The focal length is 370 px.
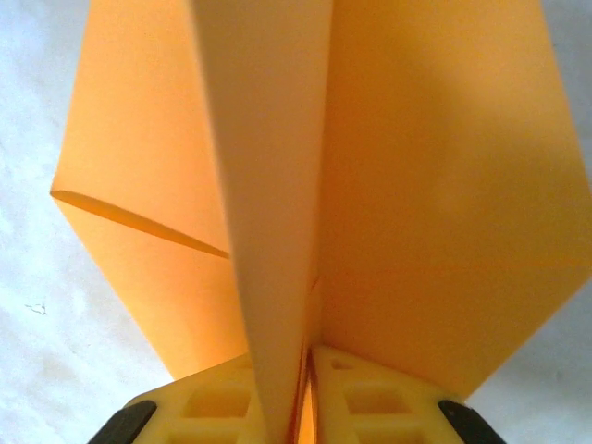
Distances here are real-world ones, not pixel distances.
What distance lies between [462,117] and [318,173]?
0.099ft

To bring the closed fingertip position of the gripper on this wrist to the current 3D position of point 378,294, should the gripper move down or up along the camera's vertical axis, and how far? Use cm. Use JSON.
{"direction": "up", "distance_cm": 2.0}

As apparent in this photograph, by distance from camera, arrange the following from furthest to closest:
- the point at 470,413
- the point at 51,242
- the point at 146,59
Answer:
the point at 51,242
the point at 146,59
the point at 470,413

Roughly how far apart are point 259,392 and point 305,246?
0.03 meters

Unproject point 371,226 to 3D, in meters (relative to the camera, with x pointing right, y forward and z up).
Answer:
(0.016, 0.079, 0.000)

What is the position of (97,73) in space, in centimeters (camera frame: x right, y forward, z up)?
(-4.7, 8.6, 3.6)

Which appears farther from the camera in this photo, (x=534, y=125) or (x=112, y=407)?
(x=112, y=407)

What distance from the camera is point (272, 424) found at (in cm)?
6.1

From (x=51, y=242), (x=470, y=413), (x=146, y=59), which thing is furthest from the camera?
(x=51, y=242)

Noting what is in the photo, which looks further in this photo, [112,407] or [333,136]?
[112,407]

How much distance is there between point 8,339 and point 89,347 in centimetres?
3.3

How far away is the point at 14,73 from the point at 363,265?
10.1 cm

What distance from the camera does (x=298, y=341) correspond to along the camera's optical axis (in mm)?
80

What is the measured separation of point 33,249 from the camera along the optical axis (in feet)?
0.35

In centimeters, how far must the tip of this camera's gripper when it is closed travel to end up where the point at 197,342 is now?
2.9

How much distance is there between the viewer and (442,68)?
0.226 ft

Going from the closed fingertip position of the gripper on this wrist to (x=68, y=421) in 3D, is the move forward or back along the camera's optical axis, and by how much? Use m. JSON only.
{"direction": "forward", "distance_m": 0.033}

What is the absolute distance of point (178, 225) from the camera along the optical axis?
9.0 cm

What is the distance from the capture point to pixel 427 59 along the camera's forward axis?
6.9 centimetres

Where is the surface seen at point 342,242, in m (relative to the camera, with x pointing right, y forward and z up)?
(0.010, 0.082, -0.004)

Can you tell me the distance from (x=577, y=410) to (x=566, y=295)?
1.14 inches

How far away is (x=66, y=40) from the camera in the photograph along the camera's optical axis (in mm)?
87

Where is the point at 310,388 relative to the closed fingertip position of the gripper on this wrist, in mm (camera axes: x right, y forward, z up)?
(3, -5, -4)

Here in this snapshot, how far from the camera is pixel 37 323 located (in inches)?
4.58

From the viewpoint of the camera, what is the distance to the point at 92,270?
105 millimetres

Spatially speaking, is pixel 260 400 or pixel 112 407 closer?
pixel 260 400
